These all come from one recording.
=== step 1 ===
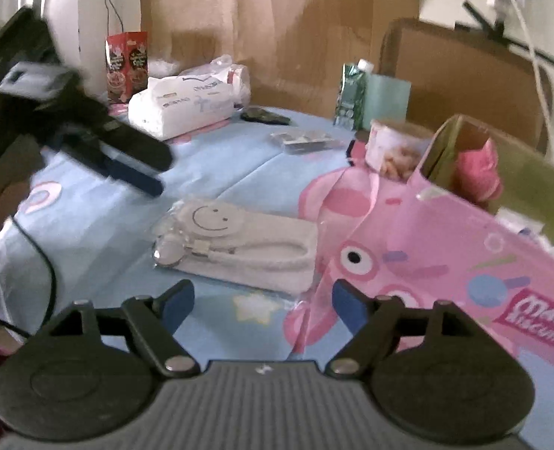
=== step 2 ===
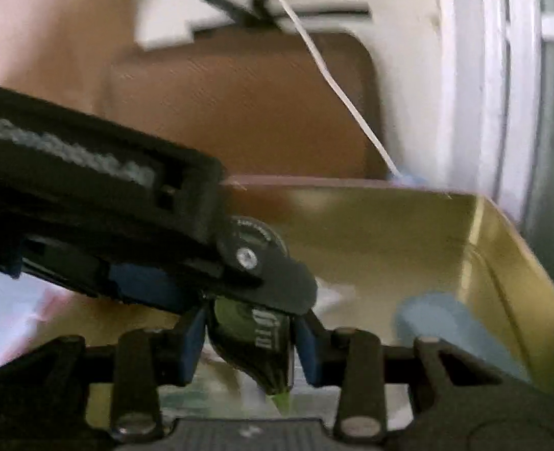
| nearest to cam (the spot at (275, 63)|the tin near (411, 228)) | the tin near (411, 228) |
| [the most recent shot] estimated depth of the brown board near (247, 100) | 432 millimetres |
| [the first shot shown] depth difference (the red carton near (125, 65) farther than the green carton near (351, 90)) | 90 millimetres |
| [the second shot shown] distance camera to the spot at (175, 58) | 414 millimetres |
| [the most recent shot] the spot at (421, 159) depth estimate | 490 millimetres |
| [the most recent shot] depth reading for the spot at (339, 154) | 457 millimetres |
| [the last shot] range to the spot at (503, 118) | 389 millimetres |
